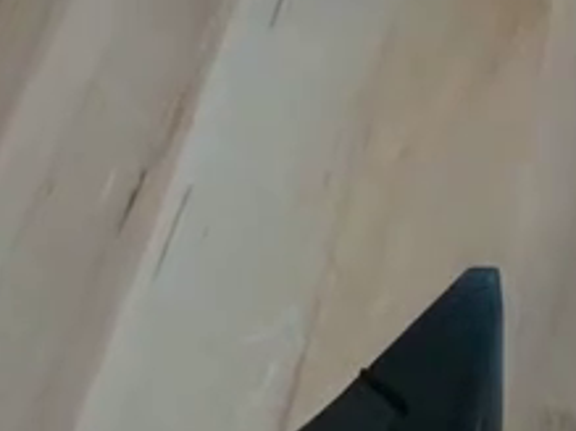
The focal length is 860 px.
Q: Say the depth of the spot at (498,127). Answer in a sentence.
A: The spot at (498,127) has a depth from the camera of 9 inches.
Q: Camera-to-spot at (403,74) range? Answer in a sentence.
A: From where the picture was taken, the spot at (403,74) is about 9 inches away.
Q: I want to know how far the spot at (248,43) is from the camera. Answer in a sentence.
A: The camera is separated from the spot at (248,43) by 10 inches.
